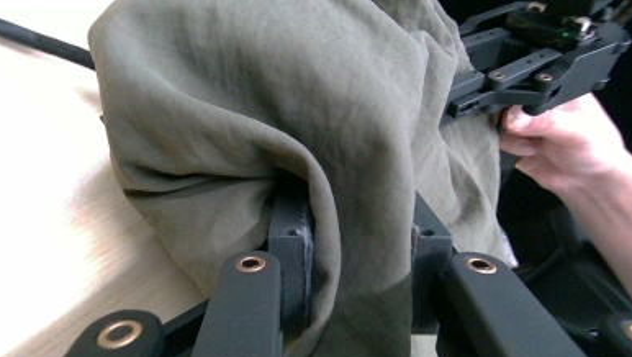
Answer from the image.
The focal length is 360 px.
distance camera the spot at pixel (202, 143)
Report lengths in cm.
approx. 8.3 cm
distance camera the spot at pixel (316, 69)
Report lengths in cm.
approx. 8.1 cm
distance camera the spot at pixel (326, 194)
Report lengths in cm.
approx. 7.9 cm
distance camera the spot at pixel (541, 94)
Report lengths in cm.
approx. 17.9 cm
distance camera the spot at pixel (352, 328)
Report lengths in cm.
approx. 8.1 cm
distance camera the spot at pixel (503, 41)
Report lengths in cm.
approx. 21.8 cm
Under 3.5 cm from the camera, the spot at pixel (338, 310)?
nope
